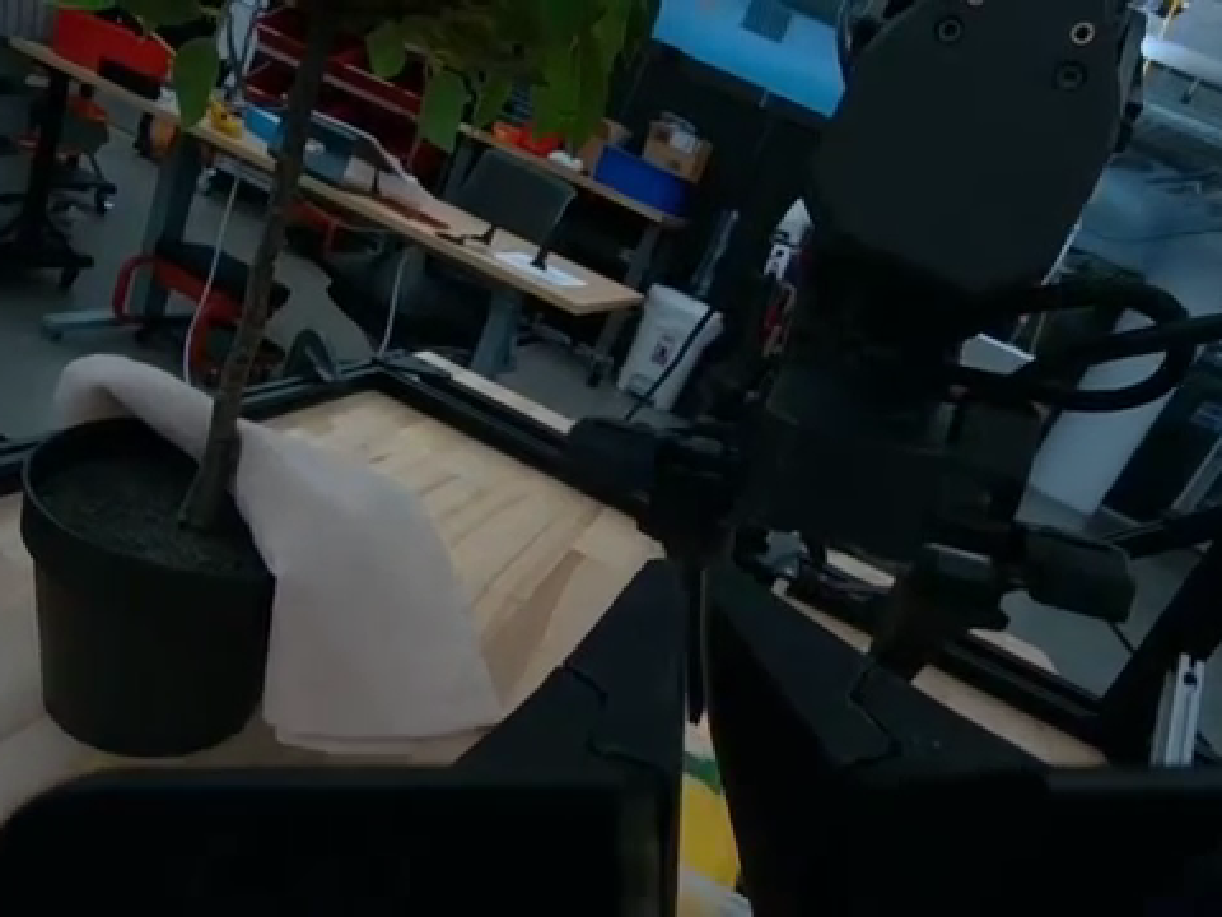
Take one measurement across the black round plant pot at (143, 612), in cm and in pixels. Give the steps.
True size ≈ 9.0 cm
Edges: (35, 602), (267, 571)
Apparent size = sqrt((267 - 35)^2 + (602 - 571)^2) = 234 px
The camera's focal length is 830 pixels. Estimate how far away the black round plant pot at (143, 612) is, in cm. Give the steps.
Depth = focal length * true size / apparent size = 830 * 9.0 / 234 = 31.9 cm
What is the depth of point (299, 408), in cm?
72.6
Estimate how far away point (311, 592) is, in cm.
31.1
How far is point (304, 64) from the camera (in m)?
0.29
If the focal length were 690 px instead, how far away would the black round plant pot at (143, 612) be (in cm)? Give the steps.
Depth = focal length * true size / apparent size = 690 * 9.0 / 234 = 26.5 cm
